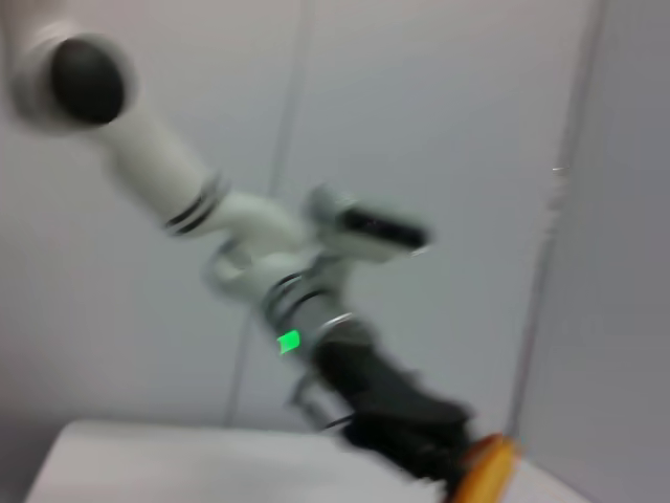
Point 444,86 — depth in cm? -> 89.9
Depth of point 294,48 from the viewer in cm? -> 84.6
From this vantage point, how far off is point 358,292 in cm? -> 90.0
